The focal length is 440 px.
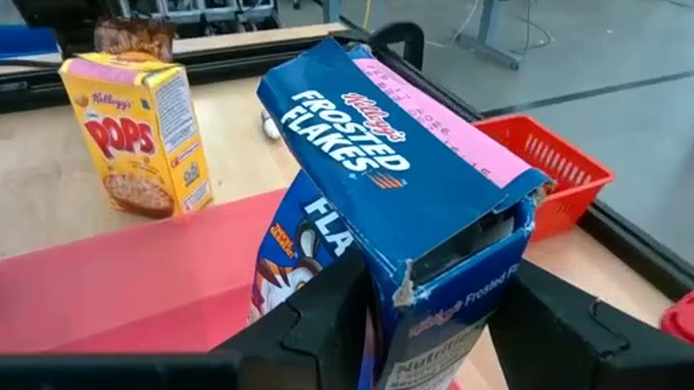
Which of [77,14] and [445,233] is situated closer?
[445,233]

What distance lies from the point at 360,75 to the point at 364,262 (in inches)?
1.78

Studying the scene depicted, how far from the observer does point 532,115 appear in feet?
7.665

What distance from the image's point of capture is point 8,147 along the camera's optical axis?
462 millimetres

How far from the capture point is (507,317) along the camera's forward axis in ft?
0.281

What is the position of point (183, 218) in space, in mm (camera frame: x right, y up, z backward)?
(-97, -14, -272)

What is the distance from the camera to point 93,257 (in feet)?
0.865

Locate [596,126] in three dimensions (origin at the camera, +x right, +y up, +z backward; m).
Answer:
(1.330, 0.366, -2.243)

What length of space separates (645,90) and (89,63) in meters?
3.116

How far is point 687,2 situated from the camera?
13.157 feet

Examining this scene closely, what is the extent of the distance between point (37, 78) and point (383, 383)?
616 mm

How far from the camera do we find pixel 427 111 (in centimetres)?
9.7

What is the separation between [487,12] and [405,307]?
126.69 inches

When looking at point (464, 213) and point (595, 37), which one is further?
point (595, 37)

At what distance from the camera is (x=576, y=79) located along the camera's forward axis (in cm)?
272.8

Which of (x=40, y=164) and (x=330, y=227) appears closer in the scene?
(x=330, y=227)

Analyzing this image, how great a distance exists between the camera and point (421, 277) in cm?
7.7
